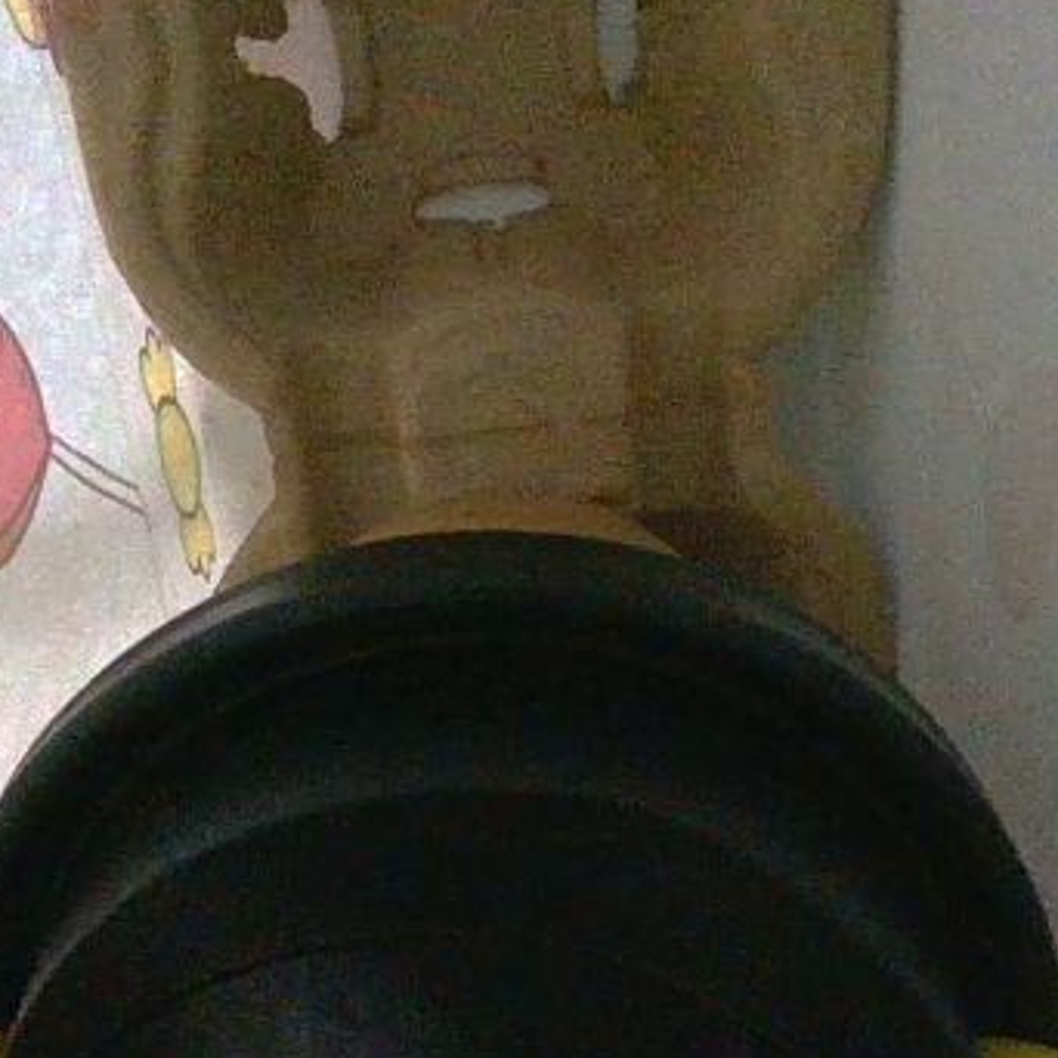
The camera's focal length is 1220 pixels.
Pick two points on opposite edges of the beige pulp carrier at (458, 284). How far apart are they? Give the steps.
True span ≈ 9.5 cm
Opposite edges: (131, 284), (824, 284)
Span in the image = 824 − 131 = 693 px
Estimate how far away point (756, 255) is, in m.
0.167
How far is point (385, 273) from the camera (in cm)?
18.1
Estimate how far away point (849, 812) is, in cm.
8.4
